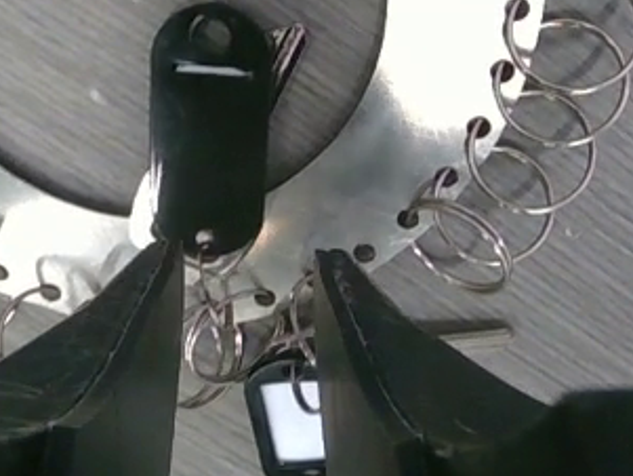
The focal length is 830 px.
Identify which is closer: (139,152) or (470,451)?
(470,451)

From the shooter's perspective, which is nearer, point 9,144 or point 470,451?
point 470,451

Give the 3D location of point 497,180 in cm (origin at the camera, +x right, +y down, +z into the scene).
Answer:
(3.5, -1.1, 16.1)

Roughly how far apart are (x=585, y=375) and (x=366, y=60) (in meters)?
0.089

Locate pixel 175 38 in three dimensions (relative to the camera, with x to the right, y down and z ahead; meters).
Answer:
(-0.024, -0.035, 0.139)

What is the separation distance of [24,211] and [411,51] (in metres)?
0.081

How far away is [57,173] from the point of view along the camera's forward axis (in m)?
0.158

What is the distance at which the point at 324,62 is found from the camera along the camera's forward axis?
0.147 meters

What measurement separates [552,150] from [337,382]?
0.256 feet

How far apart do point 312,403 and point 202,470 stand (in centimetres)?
3.7

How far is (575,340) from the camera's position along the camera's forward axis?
0.597 feet

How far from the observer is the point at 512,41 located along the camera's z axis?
0.144 meters

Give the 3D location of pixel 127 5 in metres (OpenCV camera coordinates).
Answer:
(-0.033, -0.041, 0.140)

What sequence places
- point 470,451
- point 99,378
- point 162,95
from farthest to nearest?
point 162,95 → point 99,378 → point 470,451

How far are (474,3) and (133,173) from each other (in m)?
0.071

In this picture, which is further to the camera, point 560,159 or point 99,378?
point 560,159

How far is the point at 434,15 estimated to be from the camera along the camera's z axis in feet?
0.465

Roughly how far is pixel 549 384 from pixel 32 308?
4.49 inches

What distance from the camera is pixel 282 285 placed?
172 millimetres

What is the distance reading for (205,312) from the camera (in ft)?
0.575

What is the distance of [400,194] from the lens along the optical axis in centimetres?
16.2

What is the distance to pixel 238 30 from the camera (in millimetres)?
140

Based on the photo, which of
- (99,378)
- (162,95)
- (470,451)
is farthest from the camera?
(162,95)
